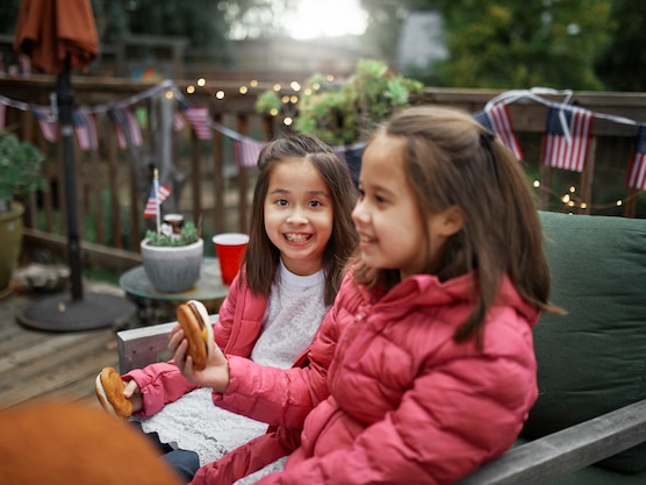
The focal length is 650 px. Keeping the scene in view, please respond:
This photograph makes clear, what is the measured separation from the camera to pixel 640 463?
60.6 inches

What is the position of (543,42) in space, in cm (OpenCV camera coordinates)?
(280, -254, 838)

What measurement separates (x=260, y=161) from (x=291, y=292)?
1.19ft

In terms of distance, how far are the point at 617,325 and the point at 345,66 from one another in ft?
46.5

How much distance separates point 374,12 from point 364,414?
78.2ft

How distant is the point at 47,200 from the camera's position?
17.1ft

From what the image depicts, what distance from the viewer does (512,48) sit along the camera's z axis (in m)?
8.49

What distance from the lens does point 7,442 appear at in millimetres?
768

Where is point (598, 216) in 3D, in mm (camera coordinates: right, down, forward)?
(696, -65, 1667)

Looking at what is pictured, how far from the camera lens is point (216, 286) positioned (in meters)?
2.79

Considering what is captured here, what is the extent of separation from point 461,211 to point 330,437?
472 mm

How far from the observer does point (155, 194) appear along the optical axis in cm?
269

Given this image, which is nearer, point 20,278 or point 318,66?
point 20,278

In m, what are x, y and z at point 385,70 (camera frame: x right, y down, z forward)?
(0.30, -0.84, 3.20)

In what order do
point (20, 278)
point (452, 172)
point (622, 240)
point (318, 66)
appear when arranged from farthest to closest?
point (318, 66), point (20, 278), point (622, 240), point (452, 172)

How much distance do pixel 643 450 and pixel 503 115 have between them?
1800mm

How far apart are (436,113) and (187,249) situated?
1674 mm

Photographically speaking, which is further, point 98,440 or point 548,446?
point 548,446

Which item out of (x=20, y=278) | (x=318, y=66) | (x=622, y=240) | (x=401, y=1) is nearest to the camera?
(x=622, y=240)

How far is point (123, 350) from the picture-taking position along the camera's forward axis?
69.3 inches

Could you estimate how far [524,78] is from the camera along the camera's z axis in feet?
27.3

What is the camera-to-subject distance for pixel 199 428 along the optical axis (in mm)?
1632

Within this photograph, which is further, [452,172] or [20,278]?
[20,278]
